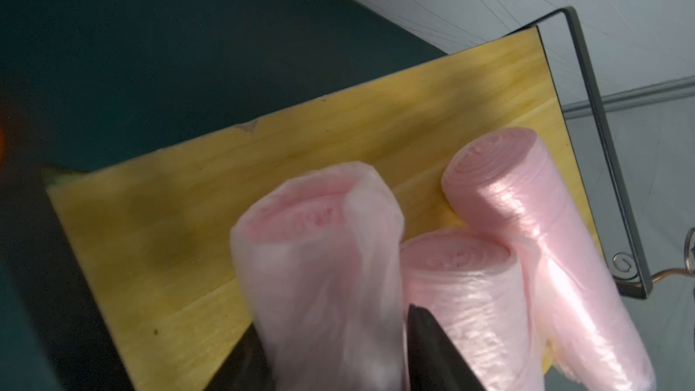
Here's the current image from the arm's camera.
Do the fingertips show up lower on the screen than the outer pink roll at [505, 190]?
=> yes
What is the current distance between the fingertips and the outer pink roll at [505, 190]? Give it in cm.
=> 8.4
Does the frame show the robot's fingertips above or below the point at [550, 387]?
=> above
